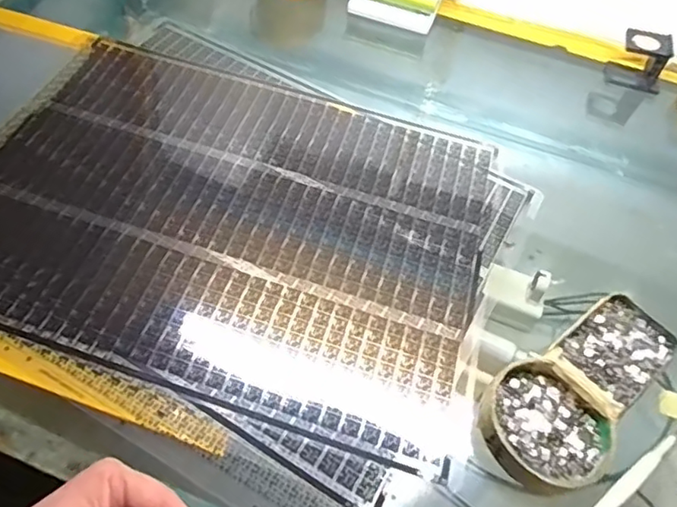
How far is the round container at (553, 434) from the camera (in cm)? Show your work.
Endpoints: (490, 382), (596, 480)
Actual size ≈ 9.5 cm
Size in the image = √((596 - 490)² + (480 - 382)²) = 144 px
Focal length ≈ 590 px
Depth = focal length × actual size / size in the image = 590 × 9.5 / 144 = 38.9 cm
